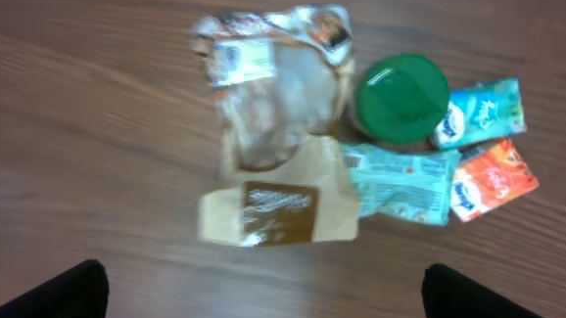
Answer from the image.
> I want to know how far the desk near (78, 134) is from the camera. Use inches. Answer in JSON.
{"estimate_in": 13.4}
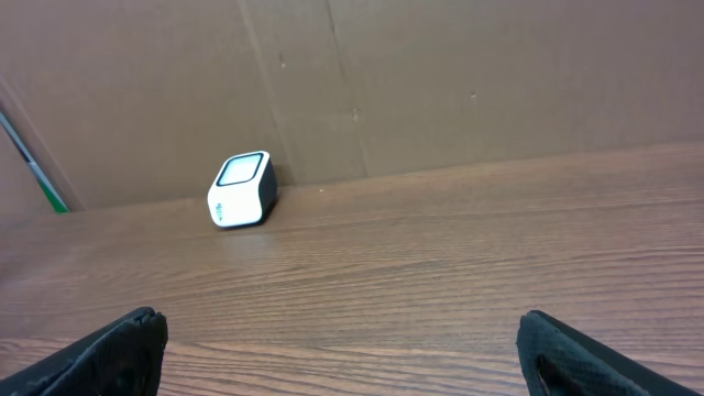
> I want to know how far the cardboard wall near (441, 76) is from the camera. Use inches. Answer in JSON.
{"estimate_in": 22.0}
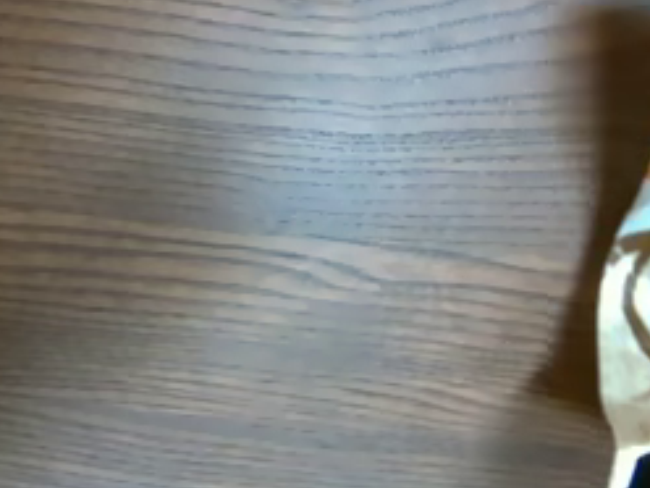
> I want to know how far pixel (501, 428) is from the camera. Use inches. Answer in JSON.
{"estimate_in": 13.7}
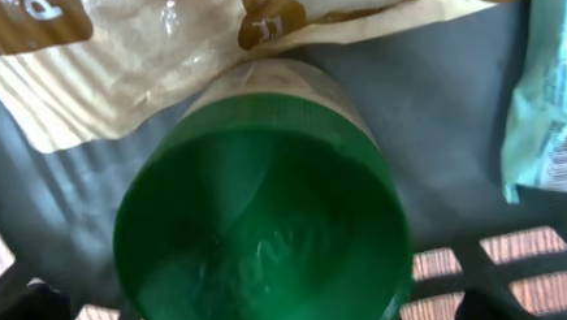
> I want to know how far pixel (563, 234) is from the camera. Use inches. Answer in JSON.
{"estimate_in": 6.2}
